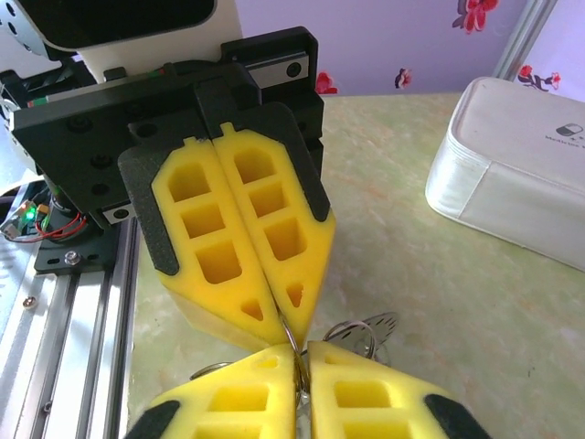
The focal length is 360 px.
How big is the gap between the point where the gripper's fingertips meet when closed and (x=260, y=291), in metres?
0.021

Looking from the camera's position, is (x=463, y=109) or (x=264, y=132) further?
(x=463, y=109)

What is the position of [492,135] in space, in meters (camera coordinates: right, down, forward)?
(0.224, -0.096, 0.402)

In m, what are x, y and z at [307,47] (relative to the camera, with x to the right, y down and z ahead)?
(0.005, -0.065, 0.133)

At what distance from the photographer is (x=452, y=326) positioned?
33.3 cm

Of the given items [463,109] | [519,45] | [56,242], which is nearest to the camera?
[56,242]

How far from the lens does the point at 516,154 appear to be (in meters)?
0.382

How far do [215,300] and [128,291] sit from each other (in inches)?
11.08

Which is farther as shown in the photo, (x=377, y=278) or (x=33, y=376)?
(x=377, y=278)

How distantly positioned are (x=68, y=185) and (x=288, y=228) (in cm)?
7.8

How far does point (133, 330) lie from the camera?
12.02 inches

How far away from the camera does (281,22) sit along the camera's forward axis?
60.9 cm

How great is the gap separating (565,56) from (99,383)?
34.08 inches

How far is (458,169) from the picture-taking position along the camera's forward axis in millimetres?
394

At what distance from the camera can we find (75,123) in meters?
0.104

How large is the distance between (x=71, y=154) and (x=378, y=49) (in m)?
0.691

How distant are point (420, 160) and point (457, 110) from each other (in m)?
0.092

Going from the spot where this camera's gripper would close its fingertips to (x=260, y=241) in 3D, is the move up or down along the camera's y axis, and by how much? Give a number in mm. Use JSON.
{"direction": "up", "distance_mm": 31}

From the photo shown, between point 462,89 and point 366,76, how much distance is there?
23.8 centimetres

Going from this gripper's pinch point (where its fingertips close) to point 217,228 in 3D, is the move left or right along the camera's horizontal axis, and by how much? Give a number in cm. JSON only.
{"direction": "left", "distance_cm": 2.4}

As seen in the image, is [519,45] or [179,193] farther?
[519,45]

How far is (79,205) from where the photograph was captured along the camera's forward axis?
129mm

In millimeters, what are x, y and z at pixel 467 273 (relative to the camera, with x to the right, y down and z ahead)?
(185, 57, 379)

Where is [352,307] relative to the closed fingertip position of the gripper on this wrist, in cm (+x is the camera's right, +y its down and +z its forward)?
(5.3, 4.7, 24.5)

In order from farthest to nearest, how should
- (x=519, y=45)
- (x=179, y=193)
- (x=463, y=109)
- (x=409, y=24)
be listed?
1. (x=519, y=45)
2. (x=409, y=24)
3. (x=463, y=109)
4. (x=179, y=193)

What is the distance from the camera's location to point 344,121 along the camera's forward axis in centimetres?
57.6

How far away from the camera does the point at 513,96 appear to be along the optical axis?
47.3 cm
